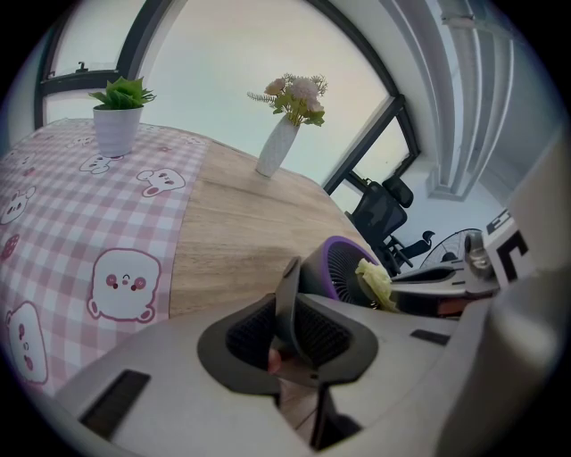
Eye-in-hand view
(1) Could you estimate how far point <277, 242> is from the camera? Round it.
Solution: ~24 cm
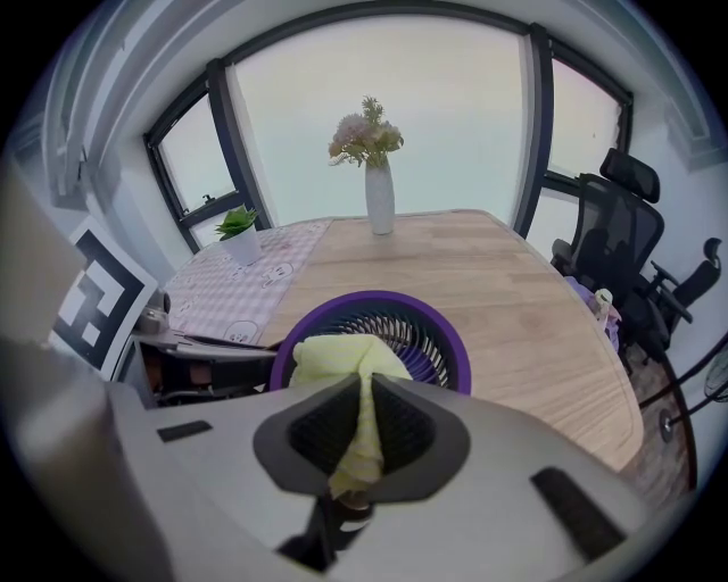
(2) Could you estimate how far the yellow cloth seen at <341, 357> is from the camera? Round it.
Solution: ~12 cm
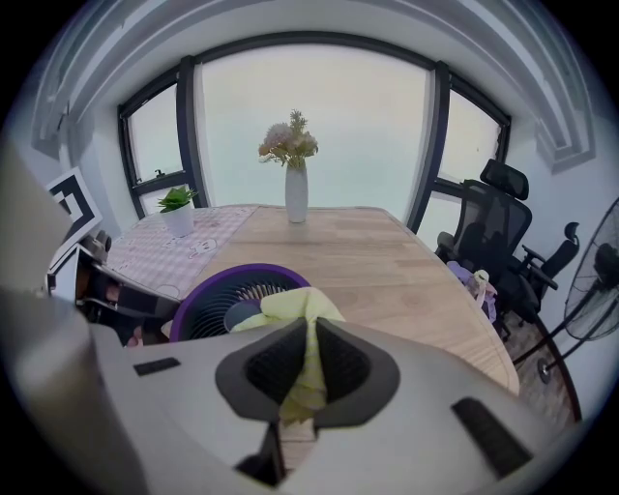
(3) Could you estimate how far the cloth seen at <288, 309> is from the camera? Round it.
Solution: ~13 cm
